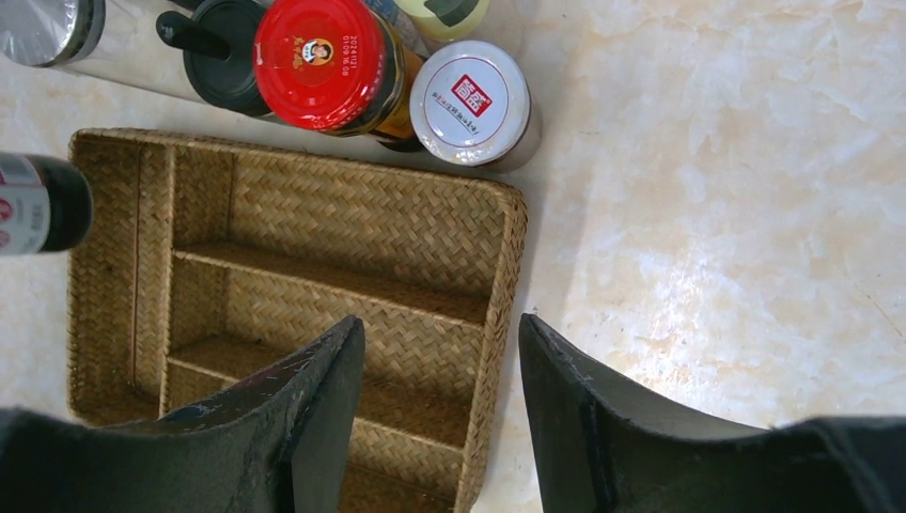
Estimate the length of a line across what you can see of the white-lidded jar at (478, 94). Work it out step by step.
Actual span ≈ 6.1 cm
Edges: (468, 166), (486, 43)
Span in the image = sqrt((486 - 468)^2 + (166 - 43)^2) = 124 px
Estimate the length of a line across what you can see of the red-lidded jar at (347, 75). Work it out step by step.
Actual span ≈ 8.0 cm
Edges: (255, 75), (416, 75)
Span in the image = 416 - 255 = 161 px
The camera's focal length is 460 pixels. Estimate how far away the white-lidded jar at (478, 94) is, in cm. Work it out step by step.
Distance = focal length * actual span / span in the image = 460 * 6.1 / 124 = 22.6 cm
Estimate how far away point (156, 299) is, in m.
0.429
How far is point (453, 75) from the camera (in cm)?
23.3
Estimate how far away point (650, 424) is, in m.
0.066
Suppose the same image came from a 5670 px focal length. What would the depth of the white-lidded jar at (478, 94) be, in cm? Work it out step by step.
Distance = focal length * actual span / span in the image = 5670 * 6.1 / 124 = 278.9 cm
